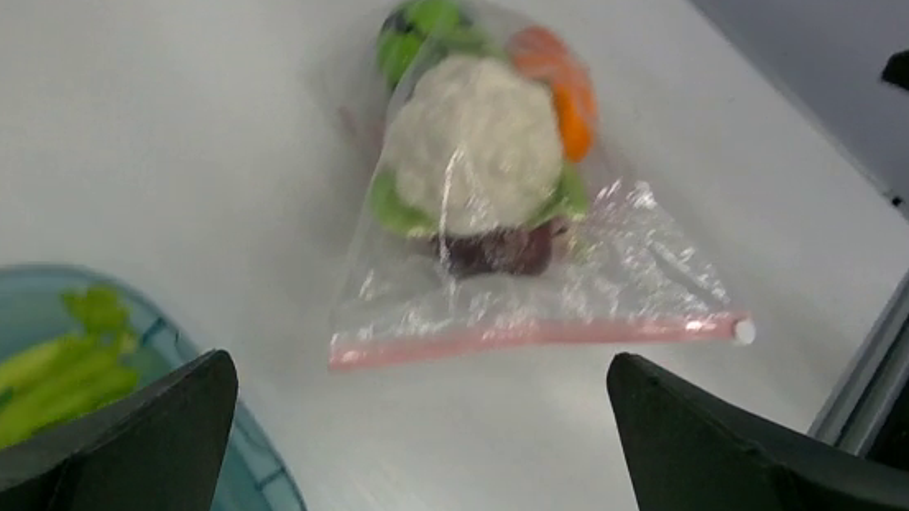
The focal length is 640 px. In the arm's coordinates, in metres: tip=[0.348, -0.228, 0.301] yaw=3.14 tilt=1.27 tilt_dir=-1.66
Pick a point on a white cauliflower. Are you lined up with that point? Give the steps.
White cauliflower: pixel (474, 150)
Spot straight below the gripper: (302, 484)
Error right in the image: about 0.070 m
Error up in the image: about 0.176 m
Image right, in the arm's axes = (cos(yaw), sin(yaw)) = (cos(3.14), sin(3.14)) = (-1.000, 0.002)
Image up, in the arm's axes = (-sin(yaw), cos(yaw)) = (-0.002, -1.000)
Move = error right * image right + error up * image up = 0.070 * (-1.000, 0.002) + 0.176 * (-0.002, -1.000) = (-0.070, -0.176) m
Goal = tip + move = (0.348, -0.228) + (-0.070, -0.176) = (0.278, -0.404) m
Length of the move = sqrt((-0.070)^2 + (-0.176)^2) = 0.189 m
Lined up (within 0.02 m)? 0.189 >= 0.02, so no
